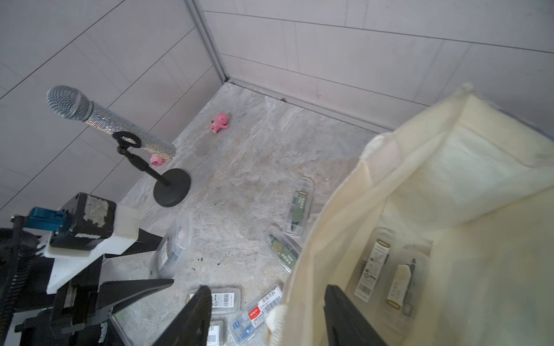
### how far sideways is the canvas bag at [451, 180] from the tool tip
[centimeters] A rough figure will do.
21 right

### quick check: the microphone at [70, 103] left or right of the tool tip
left

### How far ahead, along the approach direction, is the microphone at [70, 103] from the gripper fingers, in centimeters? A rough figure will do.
27

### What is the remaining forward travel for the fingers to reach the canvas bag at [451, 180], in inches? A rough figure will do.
5

